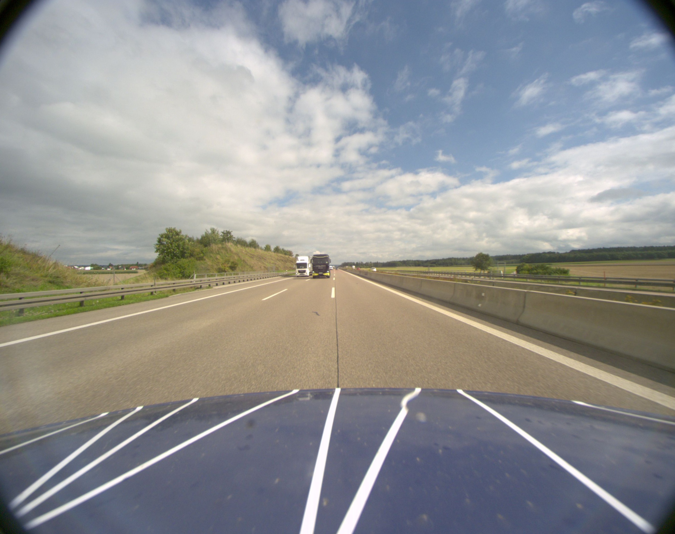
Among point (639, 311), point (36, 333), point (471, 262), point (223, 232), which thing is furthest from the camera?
point (471, 262)

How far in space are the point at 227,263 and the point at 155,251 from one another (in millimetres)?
12260

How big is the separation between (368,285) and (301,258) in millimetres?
26375

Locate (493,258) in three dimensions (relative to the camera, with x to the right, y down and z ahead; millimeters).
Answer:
(51009, -3657, 78321)

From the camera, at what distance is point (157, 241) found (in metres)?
44.3

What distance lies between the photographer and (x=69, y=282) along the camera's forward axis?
14321 millimetres

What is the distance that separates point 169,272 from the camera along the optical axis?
136 feet

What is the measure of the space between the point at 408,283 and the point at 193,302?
12.6 meters

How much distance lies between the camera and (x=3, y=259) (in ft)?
36.9

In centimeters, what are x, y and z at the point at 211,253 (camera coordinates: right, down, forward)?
(-2689, -333, 5015)

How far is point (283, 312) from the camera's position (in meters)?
9.13

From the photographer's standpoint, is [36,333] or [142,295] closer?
[36,333]

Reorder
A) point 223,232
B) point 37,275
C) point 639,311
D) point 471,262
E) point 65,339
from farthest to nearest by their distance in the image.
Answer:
point 471,262, point 223,232, point 37,275, point 65,339, point 639,311

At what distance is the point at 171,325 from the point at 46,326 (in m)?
4.53

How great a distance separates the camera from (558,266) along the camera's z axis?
5203 centimetres

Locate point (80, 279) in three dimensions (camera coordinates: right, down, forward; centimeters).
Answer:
(-1729, 63, 1584)

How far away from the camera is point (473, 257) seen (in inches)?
2849

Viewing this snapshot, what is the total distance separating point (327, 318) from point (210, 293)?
43.3 feet

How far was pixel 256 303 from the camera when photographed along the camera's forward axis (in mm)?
11666

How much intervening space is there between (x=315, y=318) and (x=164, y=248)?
46991 millimetres

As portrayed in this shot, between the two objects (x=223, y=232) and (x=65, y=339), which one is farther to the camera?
(x=223, y=232)

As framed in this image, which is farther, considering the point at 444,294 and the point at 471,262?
the point at 471,262

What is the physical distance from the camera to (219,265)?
4765cm
